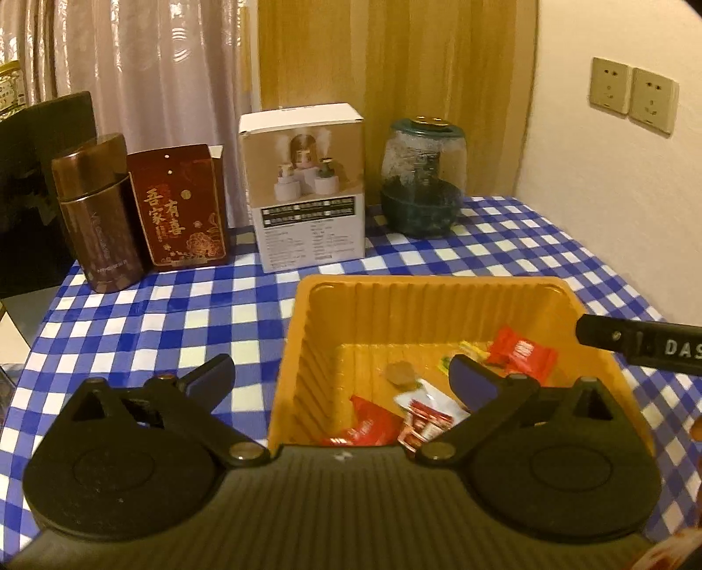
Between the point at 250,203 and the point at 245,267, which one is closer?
the point at 250,203

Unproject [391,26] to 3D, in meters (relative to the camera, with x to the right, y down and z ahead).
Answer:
(0.071, -0.372, 0.377)

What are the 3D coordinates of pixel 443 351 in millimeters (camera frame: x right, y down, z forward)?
(98, 73, 304)

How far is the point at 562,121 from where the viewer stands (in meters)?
0.450

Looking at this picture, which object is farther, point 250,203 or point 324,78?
point 324,78

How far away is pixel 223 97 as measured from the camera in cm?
105.4

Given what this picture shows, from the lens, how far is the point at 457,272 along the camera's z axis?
40.8cm

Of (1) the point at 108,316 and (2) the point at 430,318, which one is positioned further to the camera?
(1) the point at 108,316

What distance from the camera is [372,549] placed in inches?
1.42

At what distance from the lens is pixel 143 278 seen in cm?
38.9

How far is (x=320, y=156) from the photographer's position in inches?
13.24

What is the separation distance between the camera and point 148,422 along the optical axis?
0.247 feet

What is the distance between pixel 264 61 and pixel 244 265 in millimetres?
285

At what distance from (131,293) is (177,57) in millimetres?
1064

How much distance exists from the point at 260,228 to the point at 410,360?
0.223 metres

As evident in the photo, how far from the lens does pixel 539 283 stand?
28.4 cm

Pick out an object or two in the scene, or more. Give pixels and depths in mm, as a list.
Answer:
- round brownish sweet (399,372): 271 mm
- orange tray (438,285): 288 mm
- blue-checked tablecloth (132,315): 331 mm

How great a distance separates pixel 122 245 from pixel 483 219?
563 millimetres
